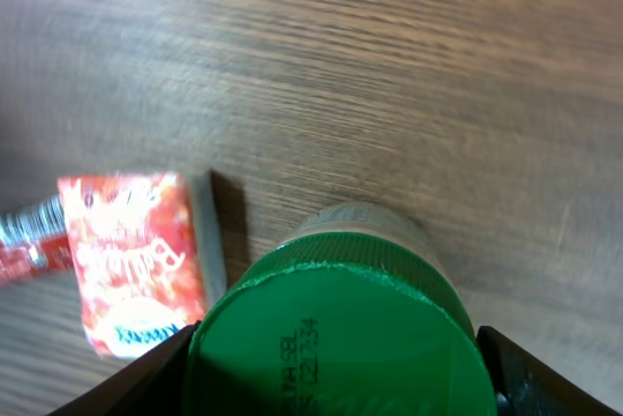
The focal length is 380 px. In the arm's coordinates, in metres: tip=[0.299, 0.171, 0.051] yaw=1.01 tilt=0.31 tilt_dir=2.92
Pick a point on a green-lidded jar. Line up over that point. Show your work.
Green-lidded jar: pixel (336, 334)
Where the gripper would land: (338, 344)
Error right in the image ≈ 0.002 m
Error up in the image ≈ 0.013 m
Image right, in the arm's axes = (cos(yaw), sin(yaw)) = (cos(1.01), sin(1.01)) = (0.532, 0.847)
Image up, in the arm's axes = (-sin(yaw), cos(yaw)) = (-0.847, 0.532)
Move = error right · image right + error up · image up = 0.002 · (0.532, 0.847) + 0.013 · (-0.847, 0.532) = (-0.010, 0.009) m
New position = tip + move = (0.299, 0.171) + (-0.010, 0.009) = (0.289, 0.180) m
Length of the move = √((-0.010)² + 0.009²) = 0.013 m
Already lined up (within 0.02 m)? 0.013 < 0.02, so yes
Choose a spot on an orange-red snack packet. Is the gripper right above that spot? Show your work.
Orange-red snack packet: pixel (126, 209)
Where the gripper would land: (338, 344)
Error right in the image ≈ -0.082 m
Error up in the image ≈ 0.027 m
Image right, in the arm's axes = (cos(yaw), sin(yaw)) = (cos(1.01), sin(1.01)) = (0.532, 0.847)
Image up, in the arm's axes = (-sin(yaw), cos(yaw)) = (-0.847, 0.532)
Move = error right · image right + error up · image up = -0.082 · (0.532, 0.847) + 0.027 · (-0.847, 0.532) = (-0.066, -0.055) m
New position = tip + move = (0.299, 0.171) + (-0.066, -0.055) = (0.233, 0.116) m
Length of the move = √((-0.066)² + (-0.055)²) = 0.086 m
Lined up (within 0.02 m)? 0.086 ≥ 0.02, so no
